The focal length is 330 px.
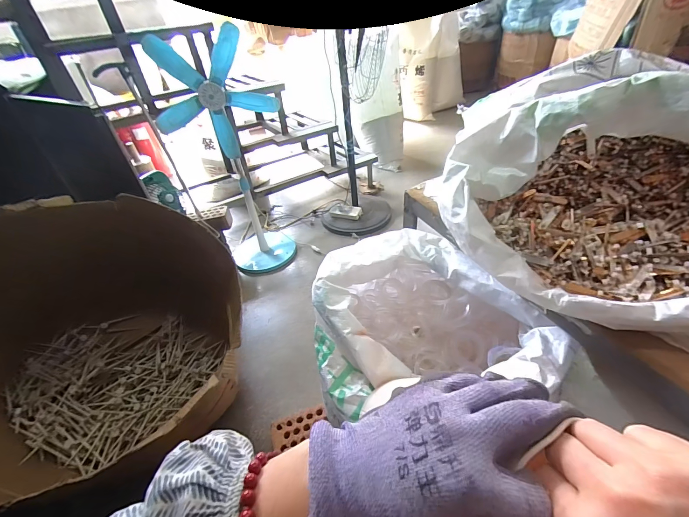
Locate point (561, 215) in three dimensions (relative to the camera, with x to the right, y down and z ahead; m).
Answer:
(0.335, -0.067, 0.507)

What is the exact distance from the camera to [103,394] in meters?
1.10

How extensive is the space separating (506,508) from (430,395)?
2.31 inches

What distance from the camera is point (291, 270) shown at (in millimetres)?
1802

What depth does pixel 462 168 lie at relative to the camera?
1.611 ft

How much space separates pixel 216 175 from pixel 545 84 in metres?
2.32

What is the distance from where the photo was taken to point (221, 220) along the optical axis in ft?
5.64

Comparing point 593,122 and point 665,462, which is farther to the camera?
point 593,122

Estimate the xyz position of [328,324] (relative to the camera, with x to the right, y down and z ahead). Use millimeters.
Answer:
(-27, 108, 536)

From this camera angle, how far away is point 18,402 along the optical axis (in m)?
1.02

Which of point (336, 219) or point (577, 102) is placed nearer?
point (577, 102)

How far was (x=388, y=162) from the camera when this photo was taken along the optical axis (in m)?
2.61

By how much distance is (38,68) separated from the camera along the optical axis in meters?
1.59

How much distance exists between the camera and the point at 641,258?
44.3 centimetres

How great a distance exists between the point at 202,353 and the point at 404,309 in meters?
0.90

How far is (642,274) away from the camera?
426 mm

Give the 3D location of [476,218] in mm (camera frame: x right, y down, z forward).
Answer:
(189, -58, 472)

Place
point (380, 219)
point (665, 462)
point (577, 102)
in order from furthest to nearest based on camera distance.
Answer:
point (380, 219) → point (577, 102) → point (665, 462)

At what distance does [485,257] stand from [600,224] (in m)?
0.20

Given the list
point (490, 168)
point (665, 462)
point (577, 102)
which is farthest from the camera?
point (490, 168)

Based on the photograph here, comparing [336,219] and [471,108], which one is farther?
[336,219]

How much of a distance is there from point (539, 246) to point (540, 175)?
14.0 centimetres

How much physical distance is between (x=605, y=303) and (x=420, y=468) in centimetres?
34.7
